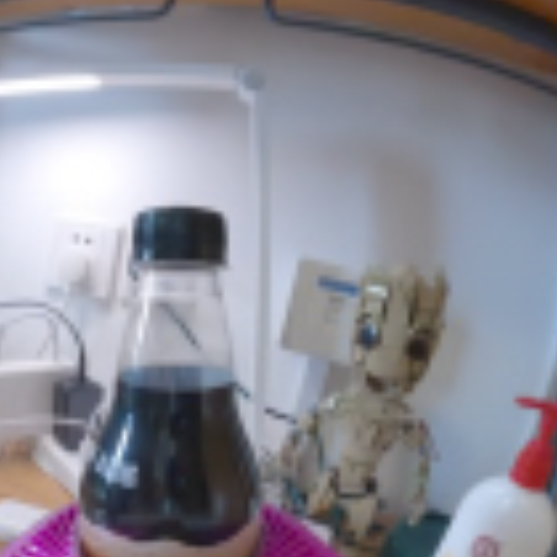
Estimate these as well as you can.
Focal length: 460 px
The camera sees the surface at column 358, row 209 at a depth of 474 mm.
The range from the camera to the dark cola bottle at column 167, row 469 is 93 mm.
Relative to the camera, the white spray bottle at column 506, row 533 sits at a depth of 226 mm.
